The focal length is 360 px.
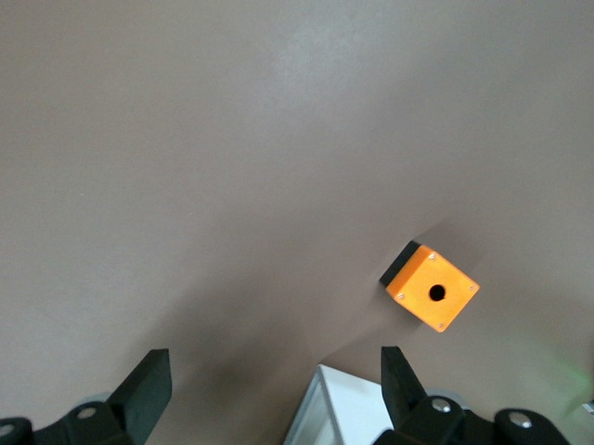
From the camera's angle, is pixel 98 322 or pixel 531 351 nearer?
pixel 98 322

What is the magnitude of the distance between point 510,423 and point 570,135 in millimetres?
502

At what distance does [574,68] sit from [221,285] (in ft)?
1.720

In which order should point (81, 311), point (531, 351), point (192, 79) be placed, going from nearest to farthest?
point (192, 79), point (81, 311), point (531, 351)

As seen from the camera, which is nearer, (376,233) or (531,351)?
(376,233)

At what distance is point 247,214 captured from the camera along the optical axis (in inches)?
17.73

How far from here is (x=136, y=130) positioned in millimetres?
422

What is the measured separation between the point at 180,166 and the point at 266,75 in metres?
0.149

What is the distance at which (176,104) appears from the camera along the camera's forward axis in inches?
16.52

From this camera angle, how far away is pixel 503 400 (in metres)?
0.531

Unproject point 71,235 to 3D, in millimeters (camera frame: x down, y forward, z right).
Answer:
(15, 438, -281)

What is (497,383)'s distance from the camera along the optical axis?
1.722 ft

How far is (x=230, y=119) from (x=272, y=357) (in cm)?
31.7

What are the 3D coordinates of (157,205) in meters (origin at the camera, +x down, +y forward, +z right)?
(-0.023, 0.440, -0.174)

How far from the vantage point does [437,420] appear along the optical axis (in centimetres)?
9.7

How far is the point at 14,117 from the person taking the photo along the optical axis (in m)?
0.409

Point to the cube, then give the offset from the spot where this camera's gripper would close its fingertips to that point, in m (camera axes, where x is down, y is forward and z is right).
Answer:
(432,289), offset (0.020, 0.269, 0.173)

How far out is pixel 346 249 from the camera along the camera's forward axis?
1.537ft
